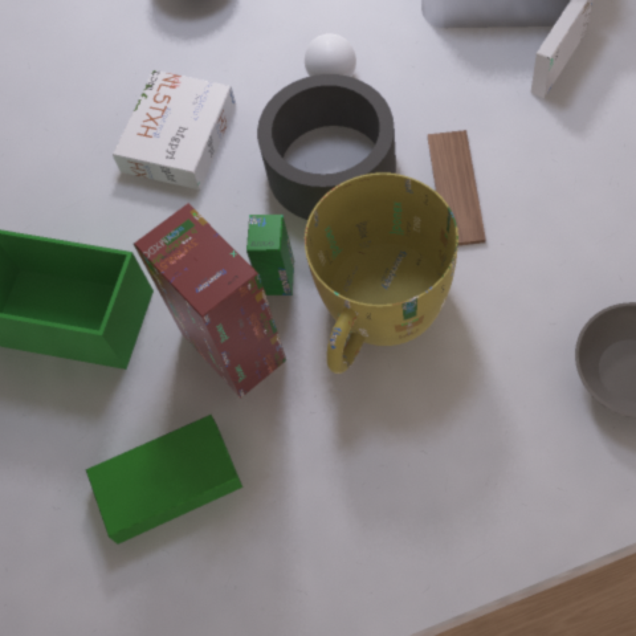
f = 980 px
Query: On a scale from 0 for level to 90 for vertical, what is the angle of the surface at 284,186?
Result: 90 degrees
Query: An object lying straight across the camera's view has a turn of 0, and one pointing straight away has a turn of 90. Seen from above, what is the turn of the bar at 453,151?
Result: 85 degrees
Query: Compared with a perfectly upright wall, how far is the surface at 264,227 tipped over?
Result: 90 degrees
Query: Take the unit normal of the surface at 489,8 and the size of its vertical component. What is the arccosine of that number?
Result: 90 degrees
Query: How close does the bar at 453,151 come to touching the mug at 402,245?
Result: 0.6 inches
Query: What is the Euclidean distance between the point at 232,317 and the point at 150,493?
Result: 5.1 inches
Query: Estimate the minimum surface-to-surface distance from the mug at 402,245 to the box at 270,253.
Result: 0.7 inches
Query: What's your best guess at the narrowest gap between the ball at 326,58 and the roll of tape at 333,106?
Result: 0.6 inches
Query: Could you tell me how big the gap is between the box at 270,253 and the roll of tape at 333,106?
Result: 1.4 inches
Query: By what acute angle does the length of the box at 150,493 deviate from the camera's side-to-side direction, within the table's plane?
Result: 23 degrees
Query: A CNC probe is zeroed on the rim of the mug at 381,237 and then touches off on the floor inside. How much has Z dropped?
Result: 3.0 inches
